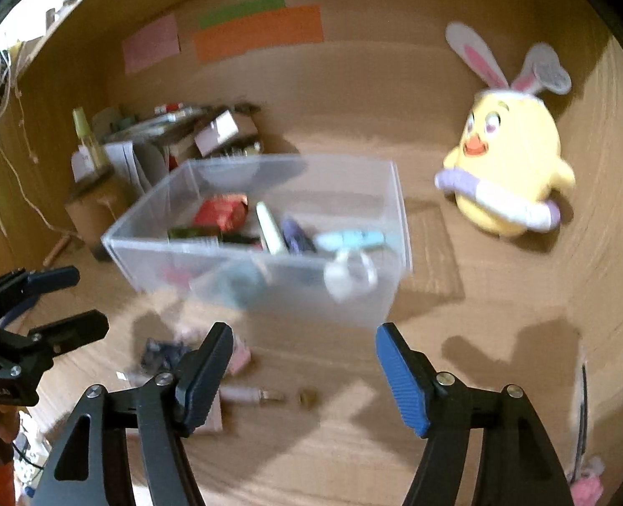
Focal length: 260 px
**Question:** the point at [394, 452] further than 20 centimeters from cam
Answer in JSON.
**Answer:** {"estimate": false}

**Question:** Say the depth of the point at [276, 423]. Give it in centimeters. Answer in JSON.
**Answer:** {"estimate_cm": 14.2}

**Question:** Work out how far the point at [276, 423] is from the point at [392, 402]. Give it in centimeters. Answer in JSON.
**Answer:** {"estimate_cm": 7.9}

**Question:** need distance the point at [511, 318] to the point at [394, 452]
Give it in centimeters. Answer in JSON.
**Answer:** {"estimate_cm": 16.0}

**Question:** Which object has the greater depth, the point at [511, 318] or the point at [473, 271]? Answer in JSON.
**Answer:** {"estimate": "point at [473, 271]"}

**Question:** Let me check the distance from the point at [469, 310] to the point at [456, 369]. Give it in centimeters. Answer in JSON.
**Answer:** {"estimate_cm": 6.1}

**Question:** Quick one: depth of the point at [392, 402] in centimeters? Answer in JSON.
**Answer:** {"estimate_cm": 14.7}

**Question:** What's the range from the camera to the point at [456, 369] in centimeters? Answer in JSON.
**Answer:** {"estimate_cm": 15.7}

